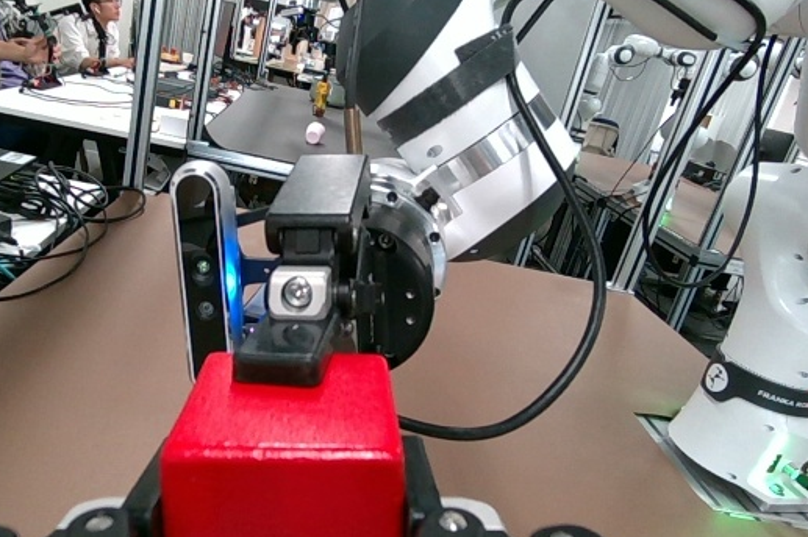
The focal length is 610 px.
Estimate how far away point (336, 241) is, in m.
0.17
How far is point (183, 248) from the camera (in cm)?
21.1
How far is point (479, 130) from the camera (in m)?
0.36
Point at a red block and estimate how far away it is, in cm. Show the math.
Pixel: (282, 475)
Endpoints: (161, 480), (404, 480)
Span in pixels = 404 - 161 = 243 px
Physical span: about 4.7 cm
Distance = focal length * physical span / span in pixels = 610 * 4.7 / 243 = 11.8 cm
